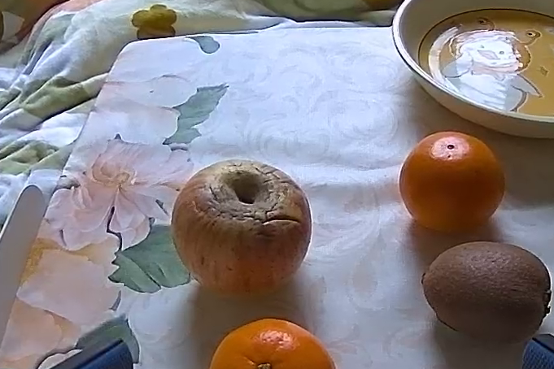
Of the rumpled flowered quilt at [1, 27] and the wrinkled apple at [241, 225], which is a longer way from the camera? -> The farther one is the rumpled flowered quilt.
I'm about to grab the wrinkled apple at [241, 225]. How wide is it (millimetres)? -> Roughly 67 mm.
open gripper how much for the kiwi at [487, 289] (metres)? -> I'd say 0.060 m.
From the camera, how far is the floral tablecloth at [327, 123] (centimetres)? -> It's 40.5 cm away.
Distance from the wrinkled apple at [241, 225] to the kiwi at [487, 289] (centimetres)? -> Estimated: 11.5 cm.
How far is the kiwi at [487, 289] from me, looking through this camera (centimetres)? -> About 26.7 cm from the camera.
